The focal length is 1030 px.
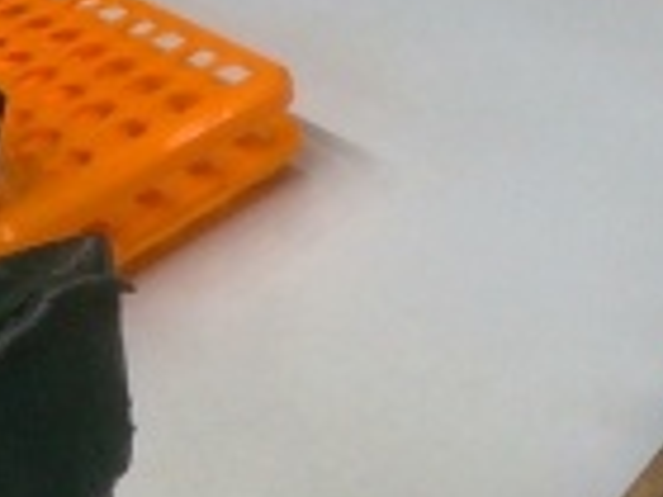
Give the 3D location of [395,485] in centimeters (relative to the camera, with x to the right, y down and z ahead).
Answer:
(1.9, 6.5, 28.9)

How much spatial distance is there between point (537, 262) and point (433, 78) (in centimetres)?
13.7

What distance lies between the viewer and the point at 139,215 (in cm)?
38.1

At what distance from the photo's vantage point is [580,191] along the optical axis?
367 mm

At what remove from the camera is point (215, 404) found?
1.081ft

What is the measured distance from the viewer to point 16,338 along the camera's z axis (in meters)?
0.078

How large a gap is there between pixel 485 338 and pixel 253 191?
0.425ft

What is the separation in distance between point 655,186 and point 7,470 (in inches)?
12.55

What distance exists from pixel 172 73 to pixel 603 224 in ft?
0.570

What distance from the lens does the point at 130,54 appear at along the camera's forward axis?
1.408 feet

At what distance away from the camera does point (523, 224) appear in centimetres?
36.1

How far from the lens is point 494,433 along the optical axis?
294 millimetres

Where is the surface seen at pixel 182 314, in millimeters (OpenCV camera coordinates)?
(-48, 22, 366)

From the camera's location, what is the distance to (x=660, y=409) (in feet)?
0.933

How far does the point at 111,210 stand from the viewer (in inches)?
14.52

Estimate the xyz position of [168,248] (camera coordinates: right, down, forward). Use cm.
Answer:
(-5.8, 0.0, 39.9)
